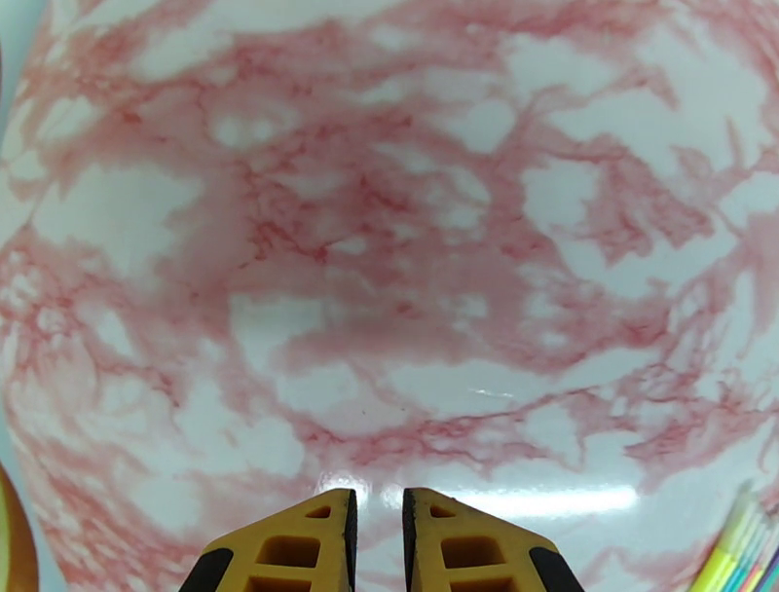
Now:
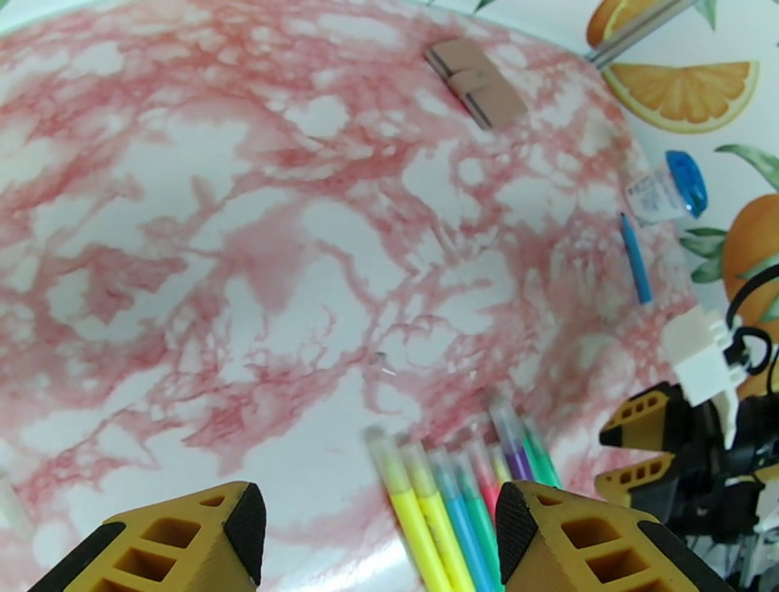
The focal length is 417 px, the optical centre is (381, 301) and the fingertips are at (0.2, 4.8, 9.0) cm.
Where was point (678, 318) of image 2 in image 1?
out of view
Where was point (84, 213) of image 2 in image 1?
[599, 84]
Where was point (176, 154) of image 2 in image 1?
[708, 74]
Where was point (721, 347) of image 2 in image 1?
out of view
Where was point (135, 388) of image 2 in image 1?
[612, 366]
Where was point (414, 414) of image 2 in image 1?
[771, 477]
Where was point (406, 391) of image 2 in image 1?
out of view
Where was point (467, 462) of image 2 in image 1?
[765, 539]
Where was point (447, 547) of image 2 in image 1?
out of view
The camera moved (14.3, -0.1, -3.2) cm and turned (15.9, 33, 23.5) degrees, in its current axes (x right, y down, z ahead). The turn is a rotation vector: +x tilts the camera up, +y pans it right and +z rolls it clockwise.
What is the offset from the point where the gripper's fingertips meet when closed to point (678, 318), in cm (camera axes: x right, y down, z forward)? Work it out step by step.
Same point in image 1: out of view, so can't triangulate
Depth by eye ~ 19.9 cm
Right of the camera ~ 17.9 cm
Down from the camera ~ 1.0 cm
Offset = (right, down, depth) - fingertips = (17.9, 1.0, 19.9) - (0.2, 4.8, 9.0) = (17.7, -3.8, 10.9) cm
Would the fingertips close on that exact spot? no
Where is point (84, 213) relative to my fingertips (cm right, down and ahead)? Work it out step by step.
Same point in image 1: (599, 84)
Lens distortion: too large to triangulate
Depth by eye ~ 18.9 cm
Right of the camera ~ -17.4 cm
Down from the camera ~ -5.2 cm
Offset = (right, down, depth) - fingertips = (-17.4, -5.2, 18.9) - (0.2, 4.8, 9.0) = (-17.6, -10.0, 9.9) cm
Would the fingertips close on that exact spot? no
